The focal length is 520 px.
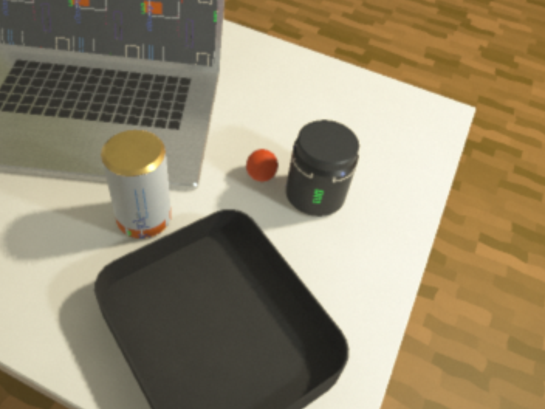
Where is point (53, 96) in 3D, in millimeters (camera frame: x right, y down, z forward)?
(-311, -153, 731)

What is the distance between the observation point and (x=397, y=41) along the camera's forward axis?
1974mm

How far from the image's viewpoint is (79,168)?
0.658 m

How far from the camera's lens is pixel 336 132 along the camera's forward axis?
2.010 ft

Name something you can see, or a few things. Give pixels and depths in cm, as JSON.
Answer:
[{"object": "ball", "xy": [262, 164], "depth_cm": 65.6}, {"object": "jar", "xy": [322, 168], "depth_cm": 58.8}, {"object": "laptop", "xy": [93, 37], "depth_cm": 77.4}, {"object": "can", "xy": [138, 183], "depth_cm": 53.3}]

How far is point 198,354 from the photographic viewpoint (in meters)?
0.536

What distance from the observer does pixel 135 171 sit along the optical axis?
522mm

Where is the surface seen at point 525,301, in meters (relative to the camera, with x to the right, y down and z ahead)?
(0.636, 0.242, 1.328)

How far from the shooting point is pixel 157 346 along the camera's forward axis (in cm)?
53.7

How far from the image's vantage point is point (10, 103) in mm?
716

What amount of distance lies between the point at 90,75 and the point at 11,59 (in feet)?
0.407

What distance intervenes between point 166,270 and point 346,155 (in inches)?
9.51

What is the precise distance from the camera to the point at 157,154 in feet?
1.765
